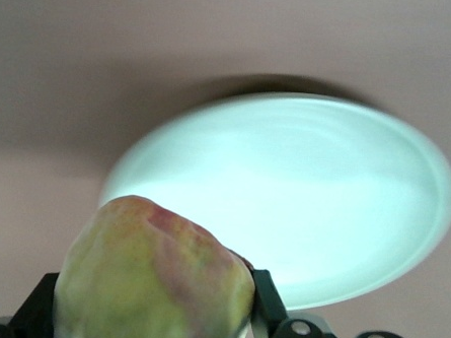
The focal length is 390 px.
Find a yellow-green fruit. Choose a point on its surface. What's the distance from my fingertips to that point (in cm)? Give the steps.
Where the fingertips would meet: at (157, 284), depth: about 16.4 cm
Yellow-green fruit: at (154, 296), depth: about 12.9 cm
Forward = object depth - fingertip depth = 12.9 - 16.4 = -3.5 cm
Right of the fingertips: about 0.1 cm
Down from the fingertips: about -0.9 cm
Total distance = sqrt(forward^2 + right^2 + down^2) = sqrt((-3.5)^2 + 0.1^2 + (-0.9)^2) = 3.6 cm
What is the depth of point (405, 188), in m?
0.250
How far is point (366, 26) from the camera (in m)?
0.197
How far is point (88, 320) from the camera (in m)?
0.125
